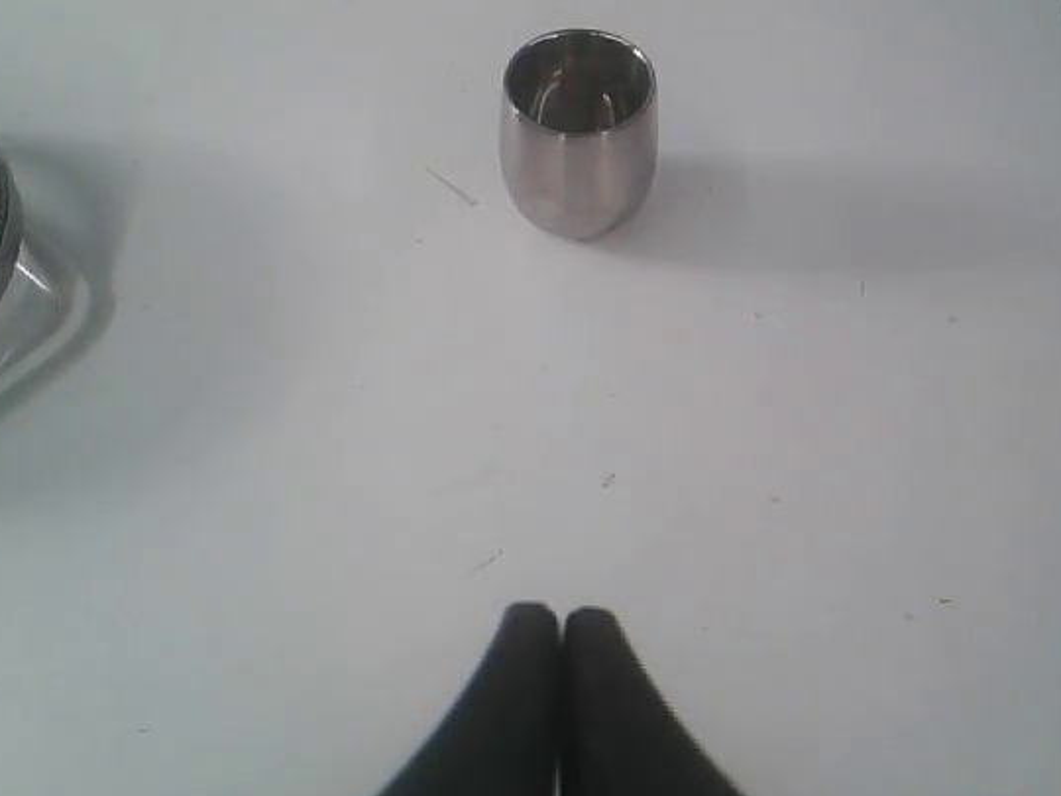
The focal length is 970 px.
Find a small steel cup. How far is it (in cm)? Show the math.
Location: (578, 87)
Opposite edges: (502, 134), (657, 134)
Size in the image = 657 − 502 = 155 px
Real size ≈ 7.0 cm
Distance = focal length × real size / size in the image = 970 × 7.0 / 155 = 43.8 cm
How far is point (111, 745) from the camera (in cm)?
36.0
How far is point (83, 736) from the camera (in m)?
0.36
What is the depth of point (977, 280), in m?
0.46
